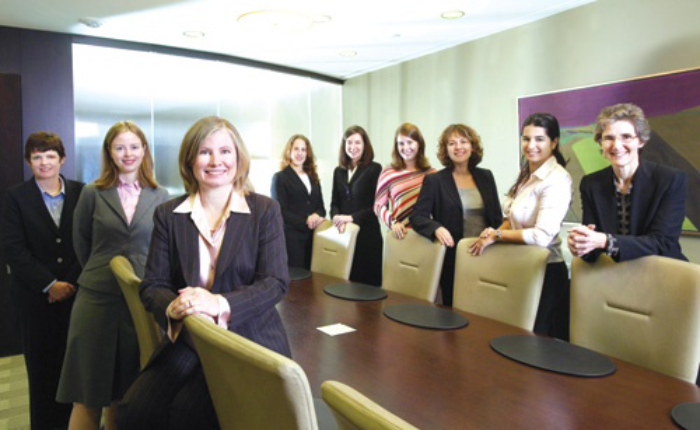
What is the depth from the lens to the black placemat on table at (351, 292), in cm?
255.3
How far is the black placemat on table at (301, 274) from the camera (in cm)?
310.7
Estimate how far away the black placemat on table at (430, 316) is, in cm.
208.6
